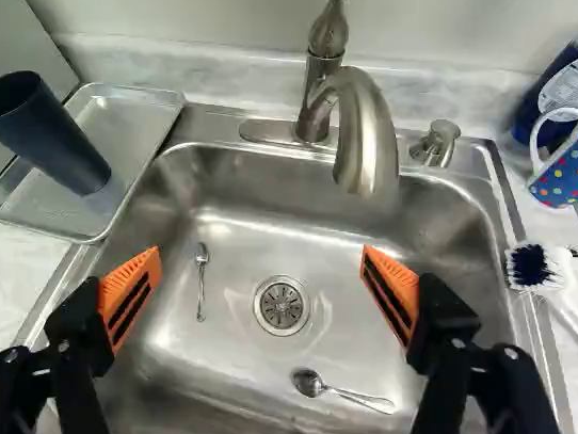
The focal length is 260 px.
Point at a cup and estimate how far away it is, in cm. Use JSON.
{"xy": [19, 91], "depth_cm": 32.0}
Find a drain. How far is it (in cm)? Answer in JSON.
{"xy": [281, 302], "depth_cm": 52.1}
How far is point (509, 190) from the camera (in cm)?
38.5
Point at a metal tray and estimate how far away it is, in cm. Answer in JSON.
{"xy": [126, 121], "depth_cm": 50.5}
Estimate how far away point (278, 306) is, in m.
0.517
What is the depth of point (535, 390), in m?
0.084
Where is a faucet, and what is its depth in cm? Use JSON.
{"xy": [366, 165], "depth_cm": 19.3}
